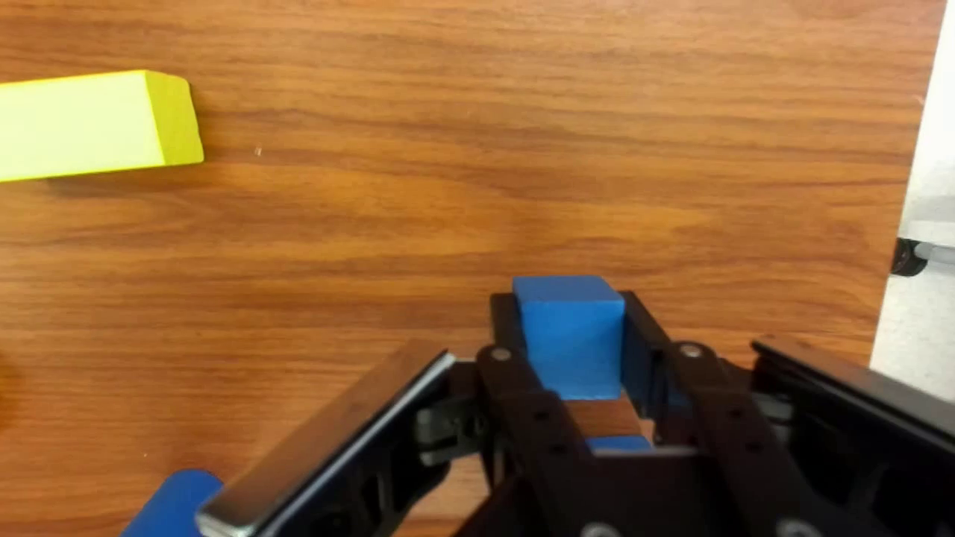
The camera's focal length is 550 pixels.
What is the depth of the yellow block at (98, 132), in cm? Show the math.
Physical span ~ 2.9 cm
Endpoints: (92, 74), (102, 171)
Span in the image = sqrt((102 - 92)**2 + (171 - 74)**2) = 98 px
Depth = focal length * physical span / span in the image = 550 * 2.9 / 98 = 16.3 cm
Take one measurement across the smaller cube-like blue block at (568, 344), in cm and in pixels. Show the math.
Physical span ~ 3.8 cm
Endpoints: (568, 276), (568, 398)
Span in the image = 398 - 276 = 122 px
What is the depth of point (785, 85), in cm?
19.5
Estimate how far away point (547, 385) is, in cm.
15.8
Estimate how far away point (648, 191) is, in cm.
20.5
